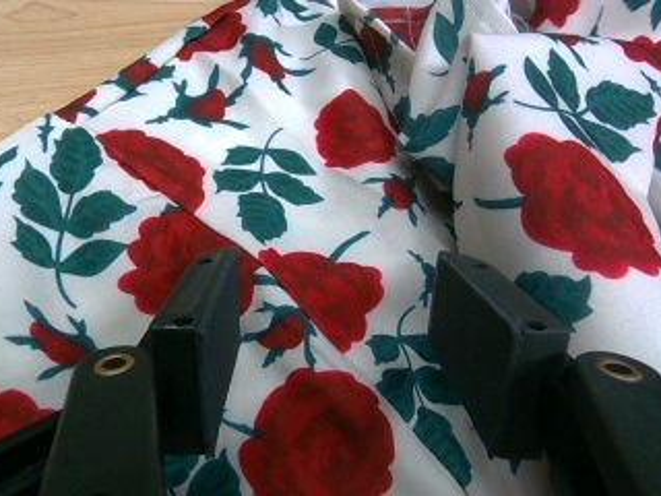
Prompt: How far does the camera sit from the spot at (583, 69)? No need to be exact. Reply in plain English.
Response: Seen from the camera, the spot at (583, 69) lies at a depth of 129 millimeters.

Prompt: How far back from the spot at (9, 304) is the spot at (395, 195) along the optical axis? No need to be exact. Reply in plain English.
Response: Compared with the spot at (9, 304), the spot at (395, 195) is farther from the lens by 51 millimeters.

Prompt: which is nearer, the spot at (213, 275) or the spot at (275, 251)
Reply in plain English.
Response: Of the spot at (275, 251) and the spot at (213, 275), the one nearer the lens is the spot at (213, 275).

